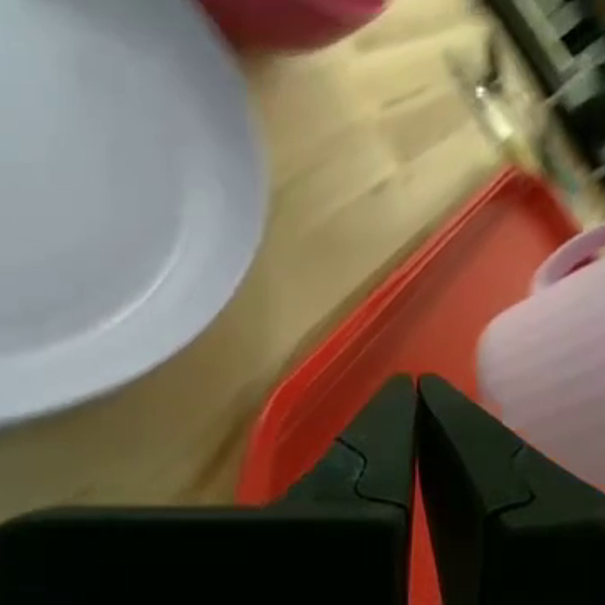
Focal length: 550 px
For the fingers to line up with the dark pink bowl at column 257, row 32, the hand should shift 0.071 m to the left.
For pointing at the dark pink bowl at column 257, row 32, the required shift in the wrist image is up.
You point straight at the plate at column 49, row 182 after moving 0.143 m to the left and 0.028 m up.
